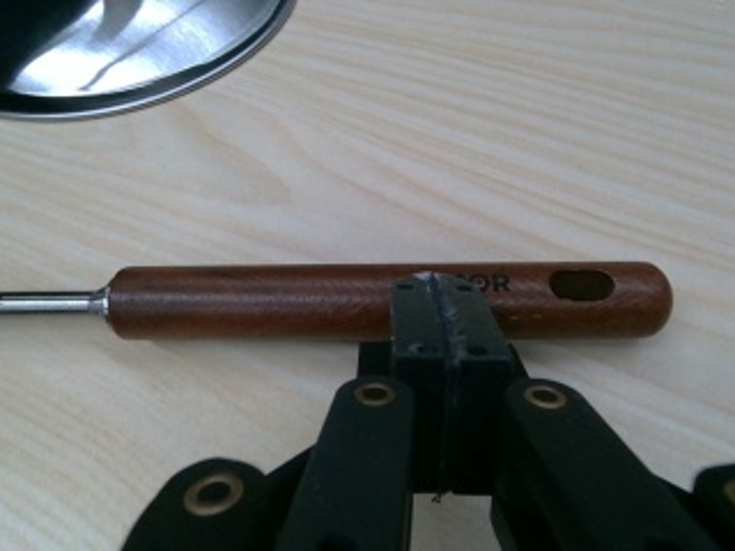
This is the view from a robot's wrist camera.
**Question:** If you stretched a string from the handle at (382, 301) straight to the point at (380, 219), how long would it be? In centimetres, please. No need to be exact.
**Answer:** Estimated: 5 cm.

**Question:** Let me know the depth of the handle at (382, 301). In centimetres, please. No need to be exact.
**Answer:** About 9 cm.

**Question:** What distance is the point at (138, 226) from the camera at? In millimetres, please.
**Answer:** It's roughly 144 mm from the lens.

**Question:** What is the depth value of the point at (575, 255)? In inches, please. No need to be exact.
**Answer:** The depth is 5 in.

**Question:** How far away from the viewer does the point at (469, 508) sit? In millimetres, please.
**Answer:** About 83 mm from the camera.

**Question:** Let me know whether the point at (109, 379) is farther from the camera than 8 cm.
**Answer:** Yes.

